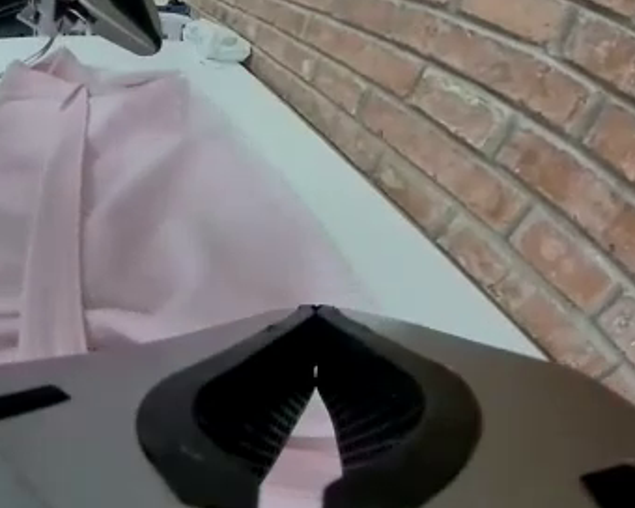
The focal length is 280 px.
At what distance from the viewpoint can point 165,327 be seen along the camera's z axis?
0.531 ft

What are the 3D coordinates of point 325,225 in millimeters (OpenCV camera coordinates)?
(8, -26, 263)

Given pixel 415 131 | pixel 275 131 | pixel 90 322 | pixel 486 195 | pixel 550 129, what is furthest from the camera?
pixel 275 131

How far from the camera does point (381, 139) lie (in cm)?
34.0

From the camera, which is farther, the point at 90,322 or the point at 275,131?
the point at 275,131

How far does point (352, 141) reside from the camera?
0.381 metres

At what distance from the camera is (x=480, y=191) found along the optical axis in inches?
10.52

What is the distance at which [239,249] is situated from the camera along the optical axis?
21.2 centimetres

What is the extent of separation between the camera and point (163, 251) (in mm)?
185

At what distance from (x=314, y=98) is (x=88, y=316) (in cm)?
41.9

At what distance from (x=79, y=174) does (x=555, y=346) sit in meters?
0.473

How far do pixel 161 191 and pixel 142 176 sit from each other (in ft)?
0.076

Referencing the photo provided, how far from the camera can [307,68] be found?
0.404 meters

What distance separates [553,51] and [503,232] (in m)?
0.182

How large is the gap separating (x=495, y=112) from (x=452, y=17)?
117 millimetres

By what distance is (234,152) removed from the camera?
290mm

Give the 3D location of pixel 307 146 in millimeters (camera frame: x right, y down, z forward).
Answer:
(-14, -142, 358)

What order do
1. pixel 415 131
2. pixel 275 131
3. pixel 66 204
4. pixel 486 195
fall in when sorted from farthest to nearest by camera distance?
pixel 275 131
pixel 415 131
pixel 486 195
pixel 66 204

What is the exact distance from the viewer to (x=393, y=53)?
0.282m

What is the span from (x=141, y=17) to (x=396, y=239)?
38.0 cm

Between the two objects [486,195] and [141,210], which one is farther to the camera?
[486,195]

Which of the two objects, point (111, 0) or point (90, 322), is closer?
point (90, 322)

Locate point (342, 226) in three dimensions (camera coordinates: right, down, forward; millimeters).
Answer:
(24, -25, 268)
